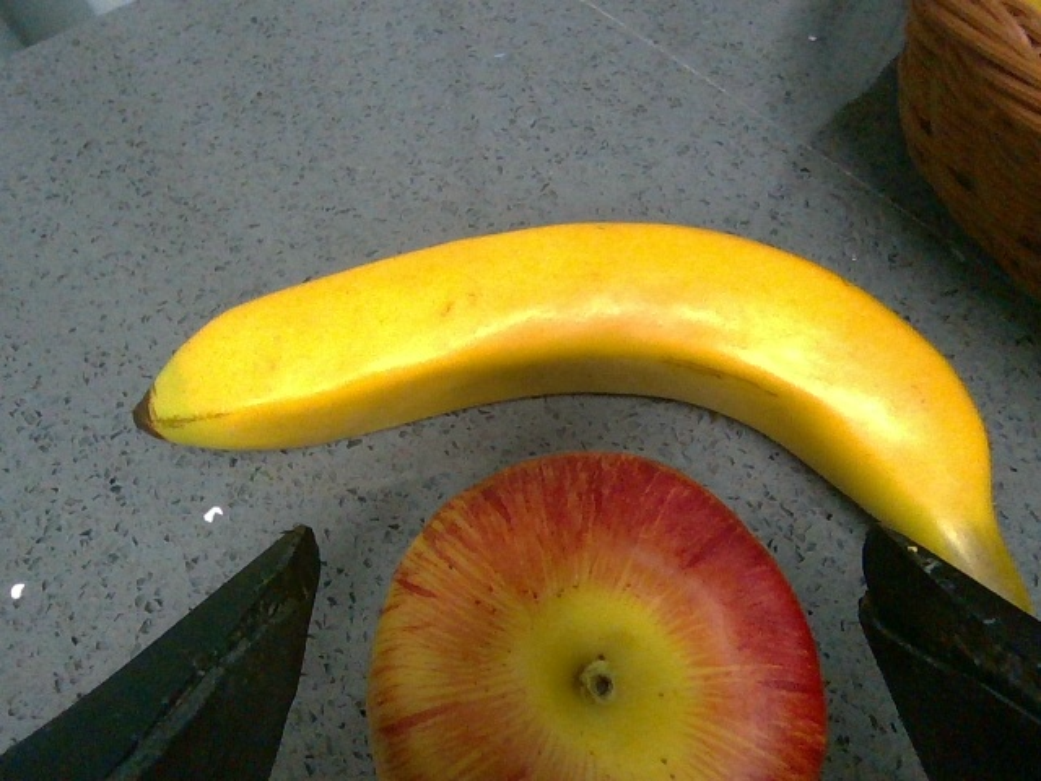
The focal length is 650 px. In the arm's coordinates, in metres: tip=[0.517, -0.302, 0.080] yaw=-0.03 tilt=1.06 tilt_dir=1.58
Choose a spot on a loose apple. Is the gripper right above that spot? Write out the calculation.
Loose apple: pixel (651, 555)
Spot straight below the gripper: (577, 537)
Gap right in the image ~ 0.008 m
Gap up in the image ~ -0.008 m
Image right, in the arm's axes = (cos(yaw), sin(yaw)) = (cos(-0.03), sin(-0.03)) = (1.000, -0.030)
Image up, in the arm's axes = (-sin(yaw), cos(yaw)) = (0.030, 1.000)
Move = gap right * image right + gap up * image up = 0.008 * (1.000, -0.030) + (-0.008) * (0.030, 1.000) = (0.008, -0.008) m
New position = tip + move = (0.517, -0.302) + (0.008, -0.008) = (0.525, -0.310) m
Length of the move = sqrt(0.008**2 + (-0.008)**2) = 0.011 m
Lined up (within 0.02 m)? 0.011 < 0.02, so yes
